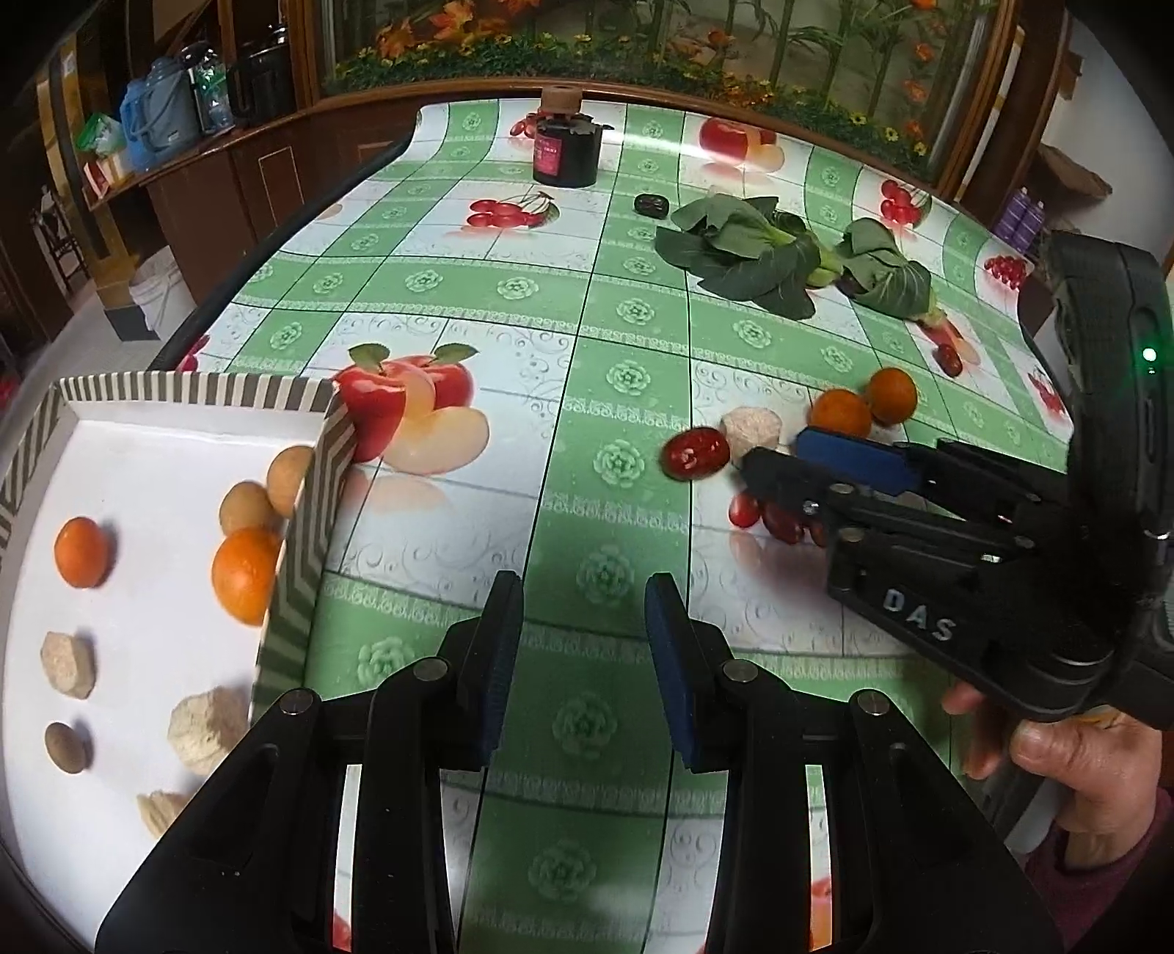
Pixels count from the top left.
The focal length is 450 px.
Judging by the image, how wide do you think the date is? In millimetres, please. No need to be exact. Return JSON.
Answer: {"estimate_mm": 20}
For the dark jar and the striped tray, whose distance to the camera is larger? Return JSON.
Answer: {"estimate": "dark jar"}
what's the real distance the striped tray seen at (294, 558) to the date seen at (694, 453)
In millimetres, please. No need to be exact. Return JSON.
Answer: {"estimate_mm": 147}
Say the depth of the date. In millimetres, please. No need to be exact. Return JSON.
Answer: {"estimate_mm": 171}
